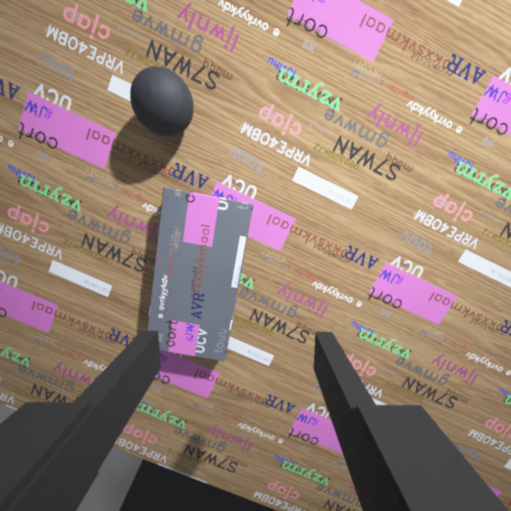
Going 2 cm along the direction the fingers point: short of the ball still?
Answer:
Yes.
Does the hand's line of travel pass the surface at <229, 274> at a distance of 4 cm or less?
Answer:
Yes.
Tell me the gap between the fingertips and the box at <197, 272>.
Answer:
~8.1 cm.
